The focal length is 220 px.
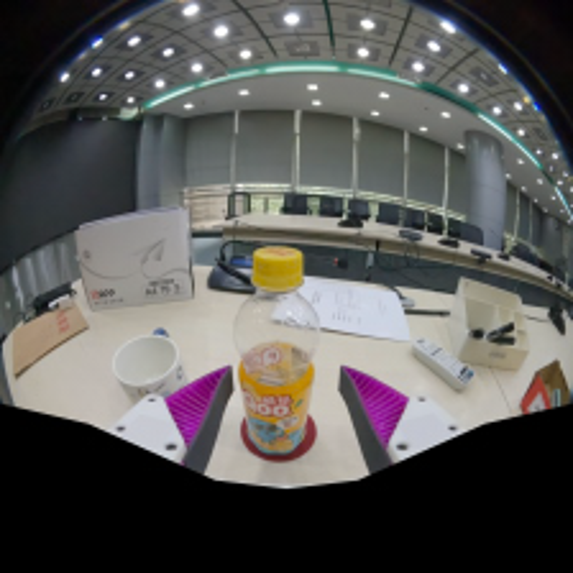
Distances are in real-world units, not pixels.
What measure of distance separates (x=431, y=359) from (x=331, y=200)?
4.369 metres

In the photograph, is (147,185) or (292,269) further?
(147,185)

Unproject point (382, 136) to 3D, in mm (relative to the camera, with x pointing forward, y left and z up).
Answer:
(4120, -2308, 3596)

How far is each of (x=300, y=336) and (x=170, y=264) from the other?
1.455ft

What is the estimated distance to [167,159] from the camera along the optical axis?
385.9 centimetres

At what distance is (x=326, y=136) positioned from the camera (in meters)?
4.257

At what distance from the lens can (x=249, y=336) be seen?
0.131 meters

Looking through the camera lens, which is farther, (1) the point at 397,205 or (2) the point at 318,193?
(2) the point at 318,193

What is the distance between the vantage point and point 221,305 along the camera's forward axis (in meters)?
0.508

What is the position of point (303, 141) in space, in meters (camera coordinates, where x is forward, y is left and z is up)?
(4.346, -0.374, 3.292)

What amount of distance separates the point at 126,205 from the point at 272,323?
4.875 metres

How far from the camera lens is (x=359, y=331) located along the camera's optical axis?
1.373ft

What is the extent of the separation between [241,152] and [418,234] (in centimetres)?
444.9

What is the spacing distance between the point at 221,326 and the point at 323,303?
23.4 cm

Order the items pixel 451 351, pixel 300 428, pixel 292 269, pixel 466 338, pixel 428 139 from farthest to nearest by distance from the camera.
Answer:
pixel 428 139, pixel 451 351, pixel 466 338, pixel 300 428, pixel 292 269

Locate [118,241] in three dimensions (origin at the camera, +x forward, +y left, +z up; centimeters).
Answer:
(39.3, 38.2, 10.0)

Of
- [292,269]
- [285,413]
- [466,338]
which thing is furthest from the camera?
[466,338]

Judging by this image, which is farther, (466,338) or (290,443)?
(466,338)

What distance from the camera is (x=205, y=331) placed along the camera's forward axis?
0.412 metres

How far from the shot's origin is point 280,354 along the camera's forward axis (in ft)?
0.423

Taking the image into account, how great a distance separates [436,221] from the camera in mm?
4406

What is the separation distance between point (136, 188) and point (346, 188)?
4.654m

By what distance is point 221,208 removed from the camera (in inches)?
197.46
